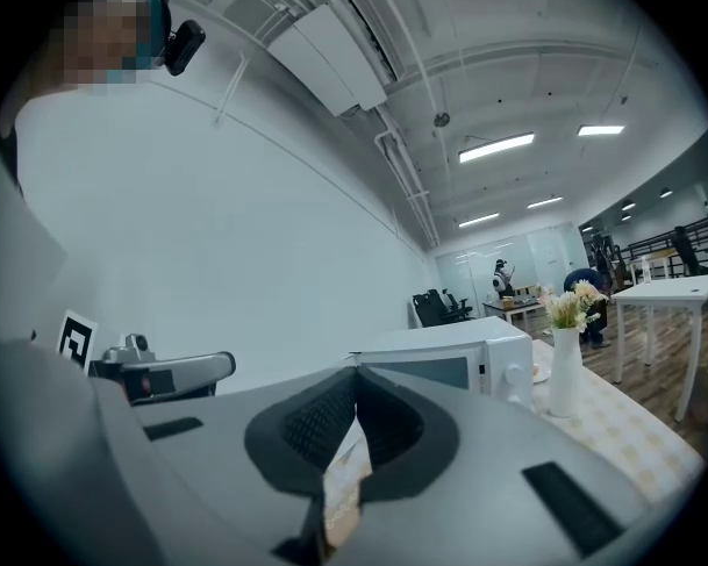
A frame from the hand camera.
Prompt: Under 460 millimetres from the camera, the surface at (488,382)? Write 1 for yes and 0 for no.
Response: 1

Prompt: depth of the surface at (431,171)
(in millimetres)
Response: 3135

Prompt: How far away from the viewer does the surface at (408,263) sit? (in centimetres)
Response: 293.0

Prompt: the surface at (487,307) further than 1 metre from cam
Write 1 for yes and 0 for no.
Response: 1

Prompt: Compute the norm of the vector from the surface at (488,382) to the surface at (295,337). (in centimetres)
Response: 69.2

